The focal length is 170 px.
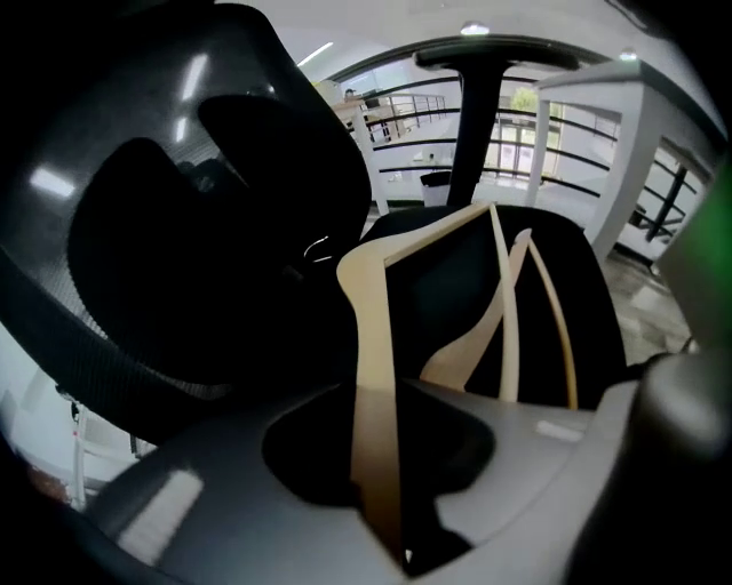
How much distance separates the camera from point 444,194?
0.77m

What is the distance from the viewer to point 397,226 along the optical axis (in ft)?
1.02

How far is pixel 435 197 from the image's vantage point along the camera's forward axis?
0.80m
